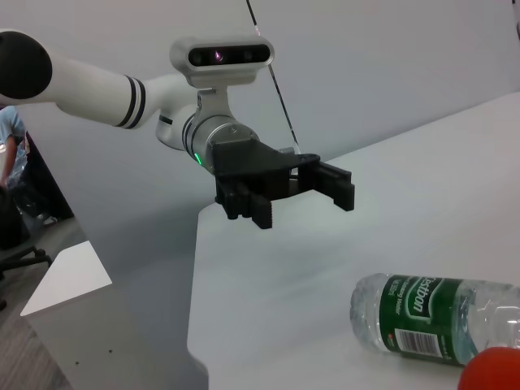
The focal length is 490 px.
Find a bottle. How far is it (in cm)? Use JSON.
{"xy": [441, 320], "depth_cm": 33.7}
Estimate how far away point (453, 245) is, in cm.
49.7
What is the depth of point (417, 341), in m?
0.353
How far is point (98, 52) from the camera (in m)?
0.760
